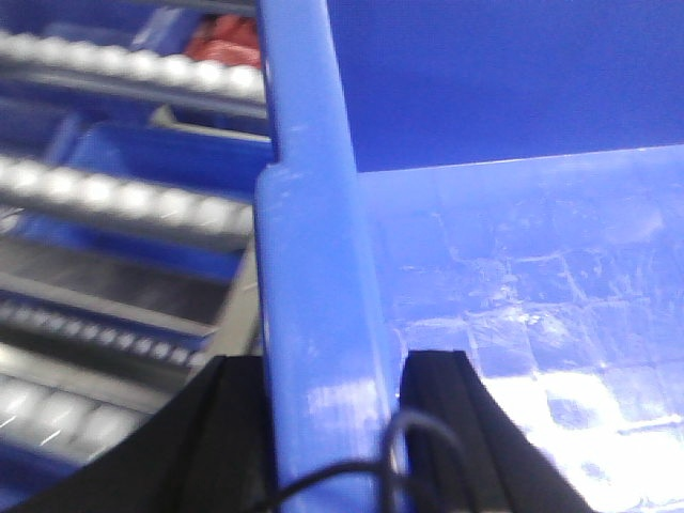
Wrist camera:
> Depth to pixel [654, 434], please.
Around 10.3 inches.
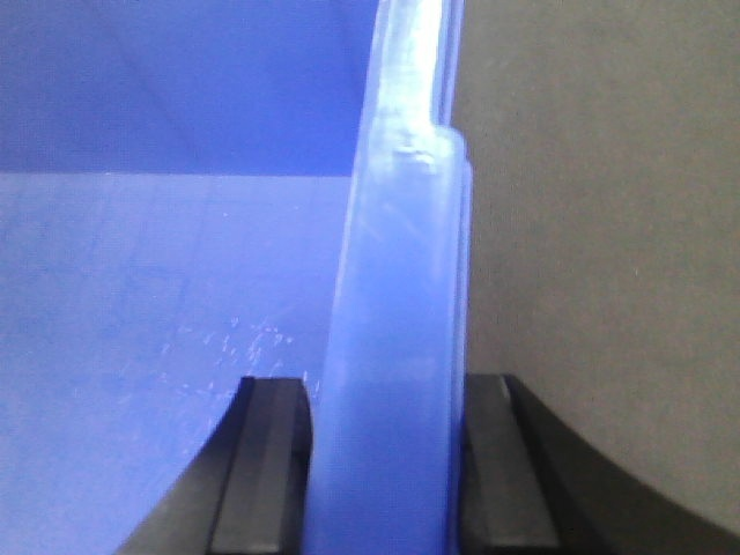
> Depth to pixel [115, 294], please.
Around 11.9 inches.
